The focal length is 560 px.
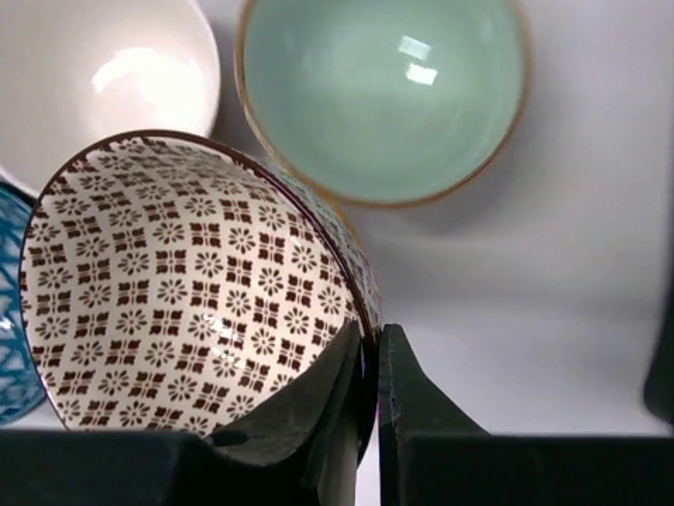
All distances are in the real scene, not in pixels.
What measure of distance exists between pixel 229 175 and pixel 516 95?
13.1 cm

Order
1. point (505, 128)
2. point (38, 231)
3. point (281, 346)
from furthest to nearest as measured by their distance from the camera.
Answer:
point (505, 128) → point (281, 346) → point (38, 231)

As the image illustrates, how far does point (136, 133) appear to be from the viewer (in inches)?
5.53

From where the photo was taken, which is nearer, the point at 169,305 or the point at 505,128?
the point at 169,305

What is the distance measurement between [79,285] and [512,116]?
6.73 inches

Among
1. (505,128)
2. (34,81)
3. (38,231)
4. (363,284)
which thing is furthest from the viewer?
(34,81)

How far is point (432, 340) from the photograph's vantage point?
0.305m

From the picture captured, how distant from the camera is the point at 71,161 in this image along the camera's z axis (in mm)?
150

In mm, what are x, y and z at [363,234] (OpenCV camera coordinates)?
(15, -10, 307)

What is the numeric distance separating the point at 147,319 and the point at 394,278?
152 mm

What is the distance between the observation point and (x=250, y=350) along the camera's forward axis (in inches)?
7.43

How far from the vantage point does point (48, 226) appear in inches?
6.44

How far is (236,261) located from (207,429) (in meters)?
0.055

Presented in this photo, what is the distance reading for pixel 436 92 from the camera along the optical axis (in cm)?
26.5

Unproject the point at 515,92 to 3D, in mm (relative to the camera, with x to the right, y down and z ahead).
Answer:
(74, -67, 226)

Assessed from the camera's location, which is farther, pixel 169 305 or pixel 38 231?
pixel 169 305

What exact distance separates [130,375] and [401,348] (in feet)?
0.338

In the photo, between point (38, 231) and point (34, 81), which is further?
point (34, 81)

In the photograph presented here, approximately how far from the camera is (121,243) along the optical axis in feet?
0.583

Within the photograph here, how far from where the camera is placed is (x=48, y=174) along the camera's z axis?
0.902ft

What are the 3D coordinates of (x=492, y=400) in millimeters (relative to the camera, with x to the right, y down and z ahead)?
(88, 83, 303)

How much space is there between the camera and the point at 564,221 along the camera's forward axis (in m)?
0.300

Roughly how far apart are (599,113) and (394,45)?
0.125m
